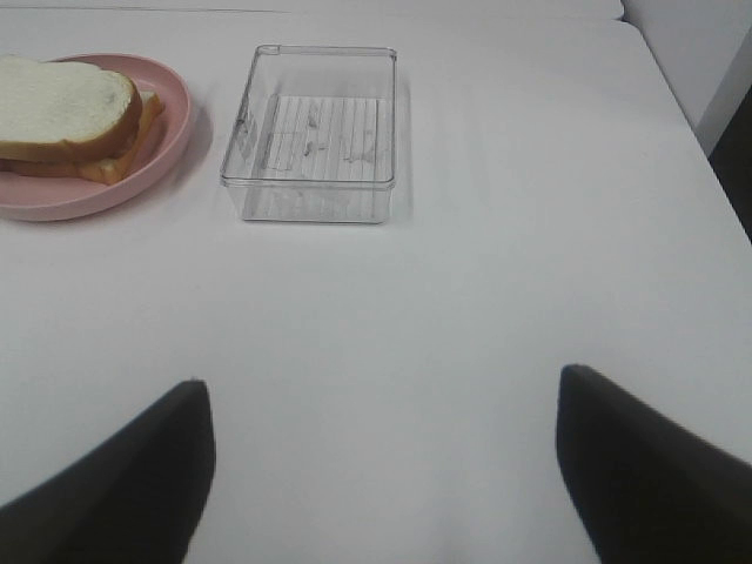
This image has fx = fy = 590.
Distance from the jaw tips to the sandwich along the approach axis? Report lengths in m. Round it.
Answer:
Moving straight along its axis, the tool tip reaches the level of the sandwich after 0.39m.
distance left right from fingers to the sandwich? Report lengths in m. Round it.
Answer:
The arm's lateral step to align the jaws with the sandwich is 0.23m left.
